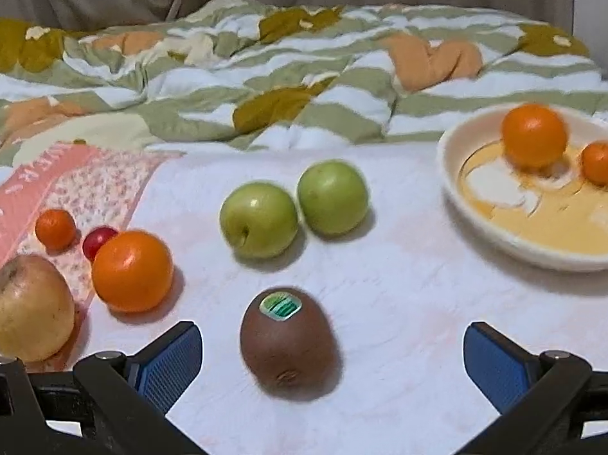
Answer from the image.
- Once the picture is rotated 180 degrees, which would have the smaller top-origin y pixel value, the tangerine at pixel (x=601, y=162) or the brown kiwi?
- the brown kiwi
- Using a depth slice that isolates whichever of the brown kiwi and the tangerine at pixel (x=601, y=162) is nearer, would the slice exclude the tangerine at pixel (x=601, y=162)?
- yes
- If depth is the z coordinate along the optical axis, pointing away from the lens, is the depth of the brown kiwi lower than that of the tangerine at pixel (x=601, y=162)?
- yes
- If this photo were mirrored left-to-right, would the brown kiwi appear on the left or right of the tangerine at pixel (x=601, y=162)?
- right
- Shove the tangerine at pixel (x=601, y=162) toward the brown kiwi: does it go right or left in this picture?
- left
